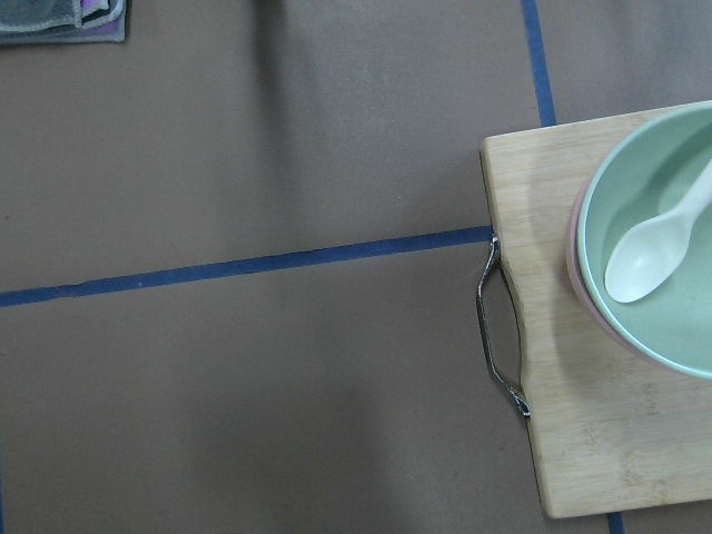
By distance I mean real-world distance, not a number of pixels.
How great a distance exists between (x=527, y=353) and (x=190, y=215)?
241mm

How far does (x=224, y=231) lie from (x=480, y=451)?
0.223 m

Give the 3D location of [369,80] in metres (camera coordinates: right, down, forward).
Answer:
(0.009, -0.128, 0.356)

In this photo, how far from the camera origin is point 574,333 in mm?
317

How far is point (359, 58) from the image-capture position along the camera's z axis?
358 millimetres

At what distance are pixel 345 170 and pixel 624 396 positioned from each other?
0.227m

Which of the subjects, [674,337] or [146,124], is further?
[146,124]

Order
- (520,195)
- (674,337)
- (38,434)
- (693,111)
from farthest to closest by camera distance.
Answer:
(38,434)
(520,195)
(674,337)
(693,111)

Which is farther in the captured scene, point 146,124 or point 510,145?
point 146,124

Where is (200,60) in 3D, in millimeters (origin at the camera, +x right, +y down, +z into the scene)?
(-111, -146, 366)

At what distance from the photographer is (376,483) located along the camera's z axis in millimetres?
332

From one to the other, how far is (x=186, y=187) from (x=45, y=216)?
10.4 cm

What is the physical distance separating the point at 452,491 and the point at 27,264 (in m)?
0.328

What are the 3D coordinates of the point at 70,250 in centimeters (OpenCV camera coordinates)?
(-20.1, -1.0, 36.0)

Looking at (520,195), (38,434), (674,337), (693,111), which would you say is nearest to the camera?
(693,111)

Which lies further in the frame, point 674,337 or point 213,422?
point 213,422

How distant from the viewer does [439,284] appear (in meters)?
0.340

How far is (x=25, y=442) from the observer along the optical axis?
350 millimetres

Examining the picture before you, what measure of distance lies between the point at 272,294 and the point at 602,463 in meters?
0.232

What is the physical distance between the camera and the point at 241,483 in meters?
0.338

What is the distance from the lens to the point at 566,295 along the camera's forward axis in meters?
0.320

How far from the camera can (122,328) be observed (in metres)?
0.352

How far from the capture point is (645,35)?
346 mm
